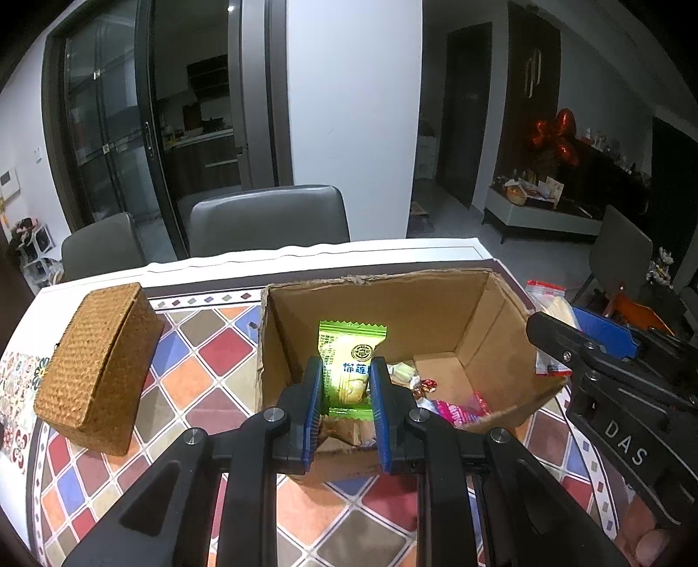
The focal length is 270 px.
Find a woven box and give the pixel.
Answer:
(98, 367)

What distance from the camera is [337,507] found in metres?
0.21

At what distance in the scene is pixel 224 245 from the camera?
0.56 m

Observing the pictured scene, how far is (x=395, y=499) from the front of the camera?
0.701ft

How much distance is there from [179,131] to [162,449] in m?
3.78

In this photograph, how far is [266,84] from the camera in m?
0.89

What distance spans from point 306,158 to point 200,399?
1105mm

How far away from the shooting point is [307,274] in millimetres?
488

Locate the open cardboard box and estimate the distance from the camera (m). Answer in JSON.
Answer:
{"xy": [393, 300], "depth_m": 0.257}

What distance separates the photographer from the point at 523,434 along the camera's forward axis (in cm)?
25.0

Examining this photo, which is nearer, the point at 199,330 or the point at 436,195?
the point at 199,330

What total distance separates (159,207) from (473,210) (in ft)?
8.77

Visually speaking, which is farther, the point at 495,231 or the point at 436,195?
the point at 436,195

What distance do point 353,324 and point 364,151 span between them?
1.20 m

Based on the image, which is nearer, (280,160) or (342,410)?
(342,410)

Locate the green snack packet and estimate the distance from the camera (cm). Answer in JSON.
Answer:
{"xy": [349, 367], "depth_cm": 11.4}

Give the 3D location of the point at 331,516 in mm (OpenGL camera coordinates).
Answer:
(-14, -219, -201)

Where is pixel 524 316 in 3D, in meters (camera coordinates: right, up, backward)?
(0.164, -0.018, -0.207)

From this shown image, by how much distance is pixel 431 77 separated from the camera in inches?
91.09

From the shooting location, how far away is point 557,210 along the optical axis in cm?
180.4
